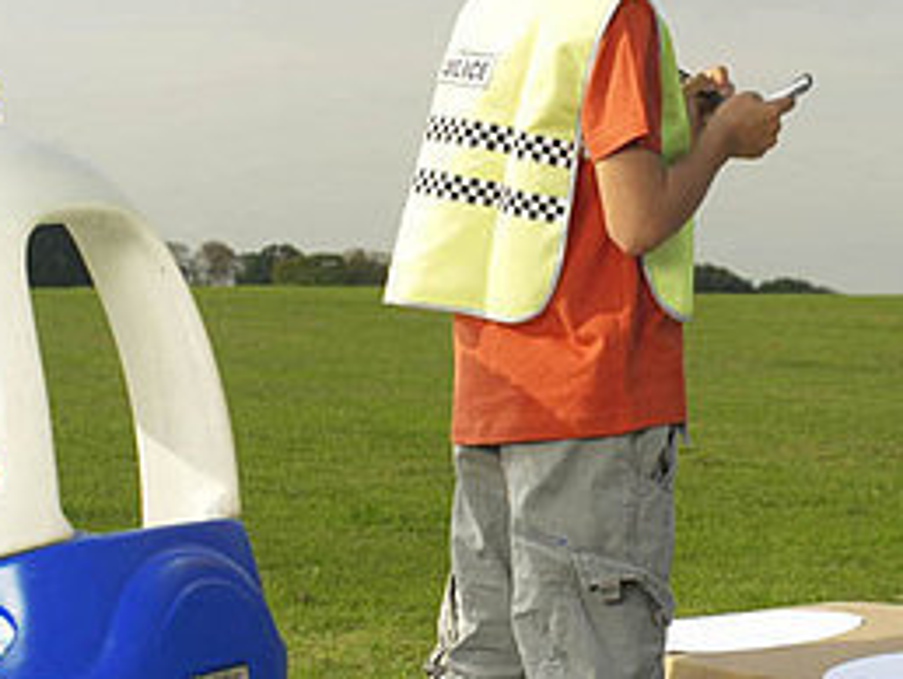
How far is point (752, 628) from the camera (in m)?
4.164
